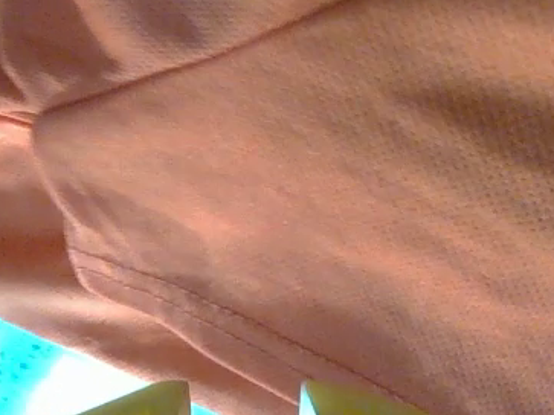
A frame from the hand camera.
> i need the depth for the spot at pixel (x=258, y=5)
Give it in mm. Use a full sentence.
The distance from the camera to the spot at pixel (x=258, y=5) is 122 mm.
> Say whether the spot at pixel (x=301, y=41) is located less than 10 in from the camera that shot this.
Yes
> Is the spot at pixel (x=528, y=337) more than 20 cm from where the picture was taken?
No
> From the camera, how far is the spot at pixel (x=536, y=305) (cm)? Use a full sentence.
Looking through the camera, the spot at pixel (x=536, y=305) is about 12.4 cm away.
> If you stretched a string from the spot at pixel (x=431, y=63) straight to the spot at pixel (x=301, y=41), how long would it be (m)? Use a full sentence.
The real-world distance between the spot at pixel (x=431, y=63) and the spot at pixel (x=301, y=41) is approximately 0.026 m.
